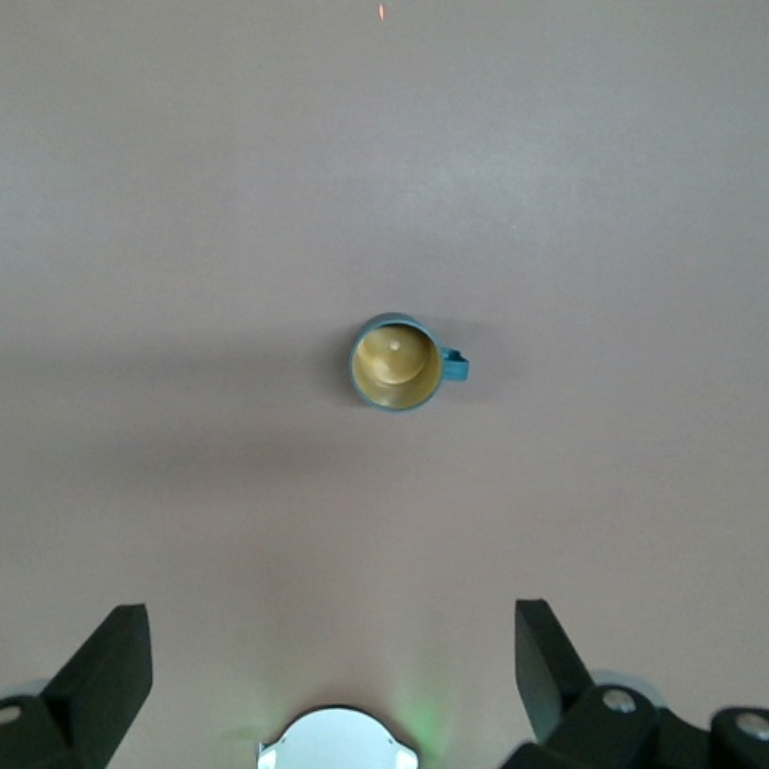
The gripper is lined up with the handle once it moves 8.8 cm right and 3.3 cm up.
Along the gripper's pointing direction, the handle lies ahead of the fingertips by 41.5 cm.
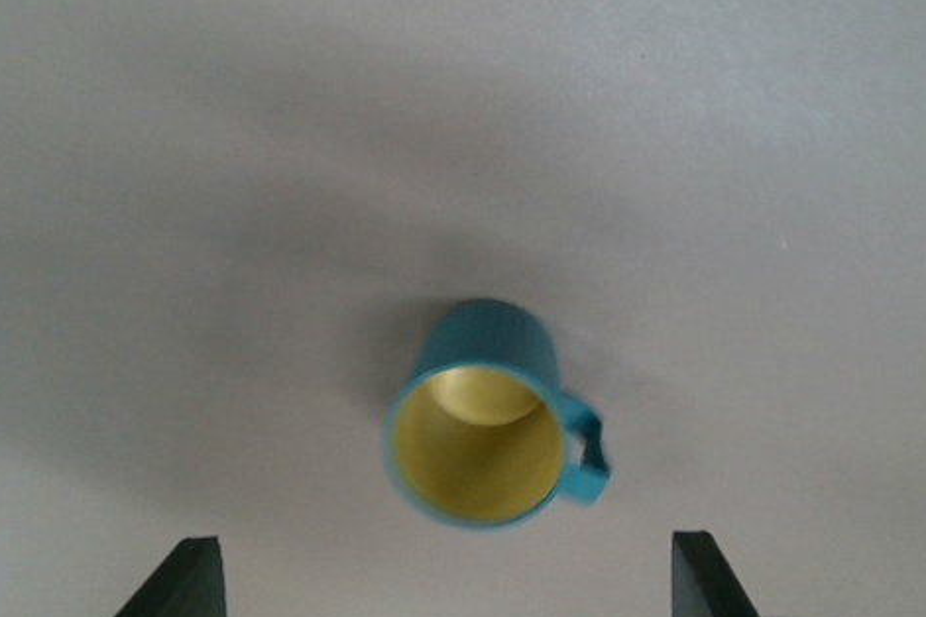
Along the gripper's pointing direction, the handle lies ahead of the fingertips by 18.1 cm.
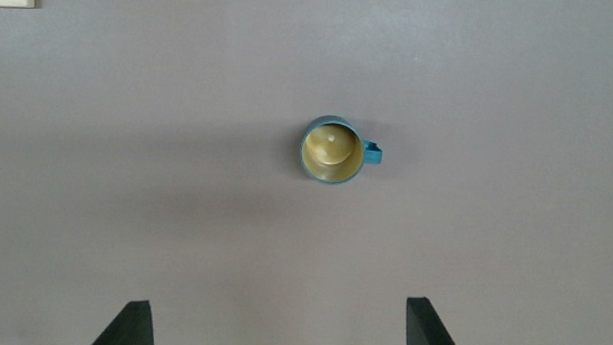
Along the gripper's pointing direction, the handle lies ahead of the fingertips by 41.8 cm.
